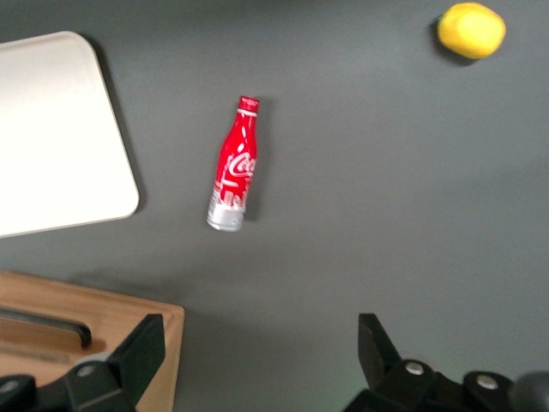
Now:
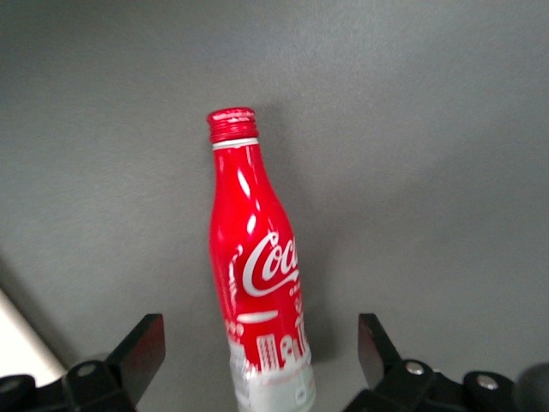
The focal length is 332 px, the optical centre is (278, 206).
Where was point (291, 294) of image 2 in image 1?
[245, 180]
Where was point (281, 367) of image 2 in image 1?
[231, 206]
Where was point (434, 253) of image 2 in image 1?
[315, 192]
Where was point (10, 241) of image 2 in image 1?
[132, 112]
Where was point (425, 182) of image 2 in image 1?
[322, 160]
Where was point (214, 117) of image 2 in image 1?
[242, 98]
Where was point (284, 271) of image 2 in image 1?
[246, 170]
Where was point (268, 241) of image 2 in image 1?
[244, 156]
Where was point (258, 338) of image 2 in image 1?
[226, 191]
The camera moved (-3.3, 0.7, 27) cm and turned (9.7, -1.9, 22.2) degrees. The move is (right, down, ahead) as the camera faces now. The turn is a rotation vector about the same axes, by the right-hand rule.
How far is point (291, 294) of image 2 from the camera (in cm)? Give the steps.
In image 1: (245, 180)
Lens distortion: small
Corrected for the turn = (245, 180) rotated by (-9.7, 1.9, -22.2) degrees = (259, 247)
Parallax in y = 247 - 294 = -47 px
Pixels from centre = 247 - 206 = 41 px
Depth = (focal length * move down - pixels from centre * move ahead) / parallax = (332 * 0.7 - 41 * 27) / (-47) = (232.4 - 1107) / (-47) = -874.6 / (-47) = 18.6 cm
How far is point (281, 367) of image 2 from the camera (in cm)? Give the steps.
In image 1: (231, 206)
Lens distortion: small
Corrected for the turn = (231, 206) rotated by (-9.7, 1.9, -22.2) degrees = (256, 277)
Parallax in y = 277 - 367 = -90 px
Pixels from centre = 277 - 206 = 71 px
Depth = (focal length * move down - pixels from centre * move ahead) / parallax = (332 * 0.7 - 71 * 27) / (-90) = (232.4 - 1917) / (-90) = -1684.6 / (-90) = 18.7 cm
